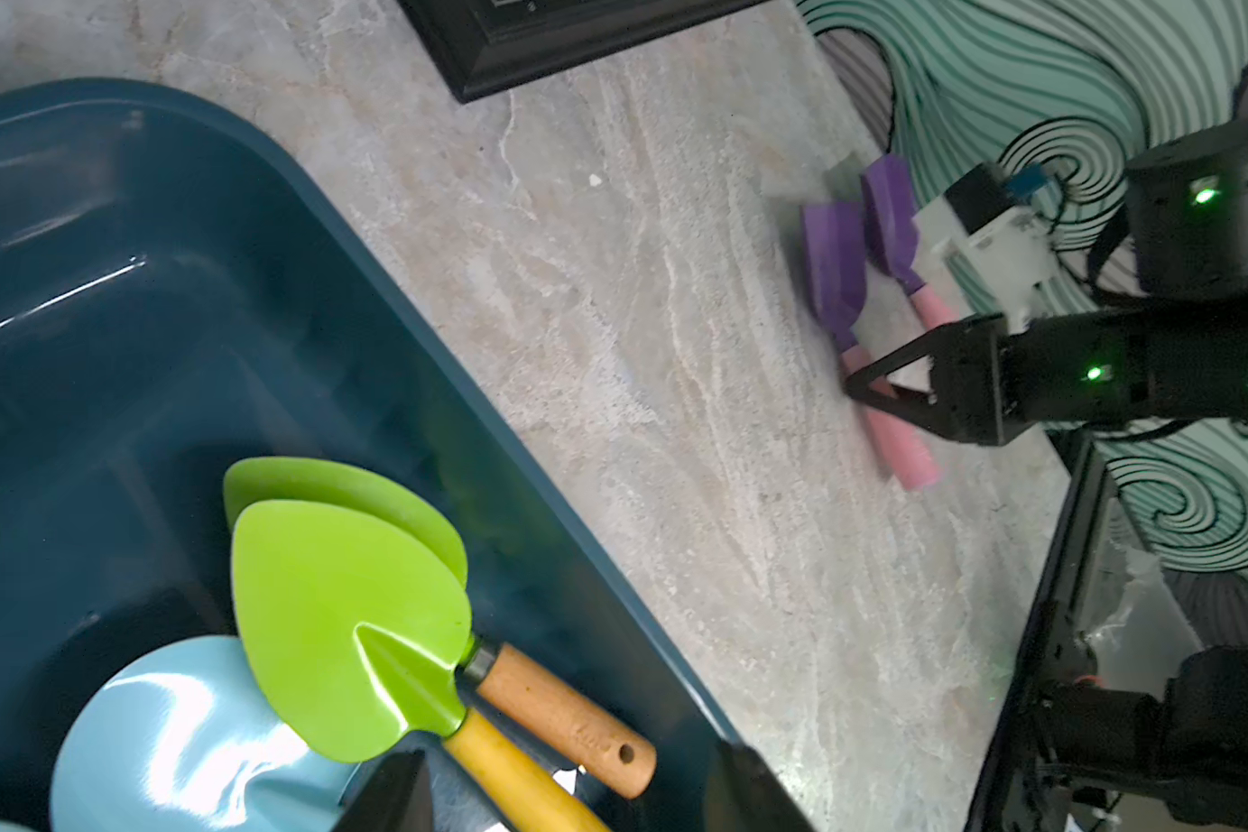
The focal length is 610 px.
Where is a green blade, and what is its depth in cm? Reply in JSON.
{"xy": [351, 606], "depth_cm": 21.6}
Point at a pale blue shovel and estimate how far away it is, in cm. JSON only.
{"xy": [194, 798], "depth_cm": 19.1}
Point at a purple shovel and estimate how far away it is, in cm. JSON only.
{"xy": [832, 223], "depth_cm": 42.7}
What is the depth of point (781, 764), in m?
0.32
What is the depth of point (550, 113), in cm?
34.8
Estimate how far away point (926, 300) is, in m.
0.49
